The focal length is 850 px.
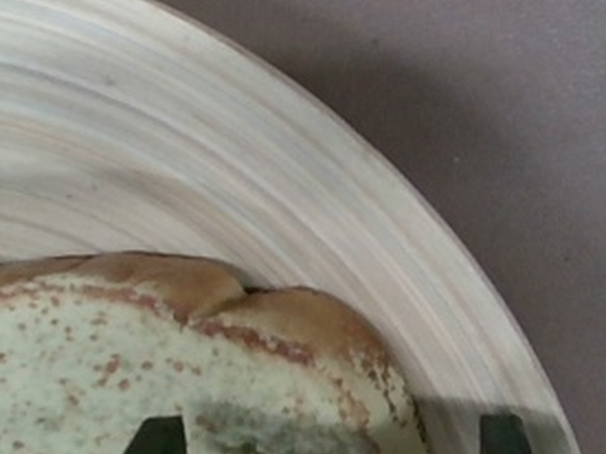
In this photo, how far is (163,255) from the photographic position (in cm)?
18.4

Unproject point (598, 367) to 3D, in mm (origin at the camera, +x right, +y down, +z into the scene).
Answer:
(69, 33, 195)

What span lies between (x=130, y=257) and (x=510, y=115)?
0.289 feet

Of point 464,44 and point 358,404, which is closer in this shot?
point 358,404

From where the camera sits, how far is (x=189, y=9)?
19.8 cm

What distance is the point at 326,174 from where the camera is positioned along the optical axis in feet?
0.52

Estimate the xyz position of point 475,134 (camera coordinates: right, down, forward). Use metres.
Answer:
(0.039, -0.021, 0.190)

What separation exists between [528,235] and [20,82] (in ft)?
0.37

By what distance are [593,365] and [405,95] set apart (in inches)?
3.01

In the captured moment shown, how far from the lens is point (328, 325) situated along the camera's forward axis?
16.2cm

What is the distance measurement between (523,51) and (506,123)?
0.02 meters

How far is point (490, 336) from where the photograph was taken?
15.7 centimetres

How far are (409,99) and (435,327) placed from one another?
56 mm

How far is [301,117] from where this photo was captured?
155mm

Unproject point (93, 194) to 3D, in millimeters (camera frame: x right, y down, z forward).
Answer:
(-44, -7, 184)

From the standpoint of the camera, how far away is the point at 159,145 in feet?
0.56

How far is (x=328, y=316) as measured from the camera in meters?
0.16

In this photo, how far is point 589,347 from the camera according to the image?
7.65 inches

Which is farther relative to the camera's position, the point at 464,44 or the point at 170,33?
the point at 464,44

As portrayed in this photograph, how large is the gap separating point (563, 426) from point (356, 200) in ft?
0.19

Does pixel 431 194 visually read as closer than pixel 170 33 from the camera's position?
No
